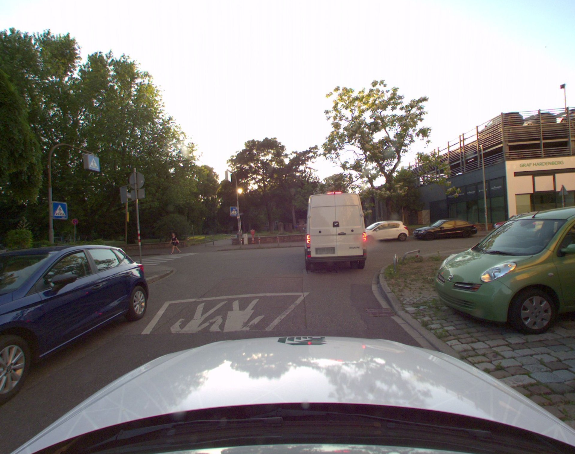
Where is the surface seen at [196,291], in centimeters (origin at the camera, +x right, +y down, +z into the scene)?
(-232, 163, 752)

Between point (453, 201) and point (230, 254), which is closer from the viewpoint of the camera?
point (230, 254)

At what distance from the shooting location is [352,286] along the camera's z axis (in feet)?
23.7

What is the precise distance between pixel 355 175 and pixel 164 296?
1978 centimetres

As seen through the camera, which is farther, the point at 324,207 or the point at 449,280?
the point at 324,207

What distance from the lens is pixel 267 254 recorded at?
16.6 metres

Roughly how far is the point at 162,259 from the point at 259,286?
1299 cm

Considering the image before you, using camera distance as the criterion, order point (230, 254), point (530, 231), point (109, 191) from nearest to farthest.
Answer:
point (530, 231) < point (230, 254) < point (109, 191)

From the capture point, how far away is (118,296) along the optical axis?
15.5 feet

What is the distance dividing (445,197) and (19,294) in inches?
1458

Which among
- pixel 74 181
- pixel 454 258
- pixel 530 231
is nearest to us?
pixel 530 231

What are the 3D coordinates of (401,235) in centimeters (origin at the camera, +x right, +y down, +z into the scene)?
(847, 59, 2124)

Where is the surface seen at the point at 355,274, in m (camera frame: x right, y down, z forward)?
(2.14, 1.45, 8.99)

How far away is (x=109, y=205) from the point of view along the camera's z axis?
31495 mm

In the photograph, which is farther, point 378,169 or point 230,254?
point 378,169

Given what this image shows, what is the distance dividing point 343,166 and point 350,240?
1496 cm

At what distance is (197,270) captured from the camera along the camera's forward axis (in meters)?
11.8

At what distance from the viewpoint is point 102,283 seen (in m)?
4.33

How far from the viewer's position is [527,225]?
4350mm

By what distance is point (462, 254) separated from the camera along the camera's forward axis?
4.82 meters

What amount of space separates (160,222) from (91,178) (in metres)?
9.55

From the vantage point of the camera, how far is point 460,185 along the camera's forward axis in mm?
29983

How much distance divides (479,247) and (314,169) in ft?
191
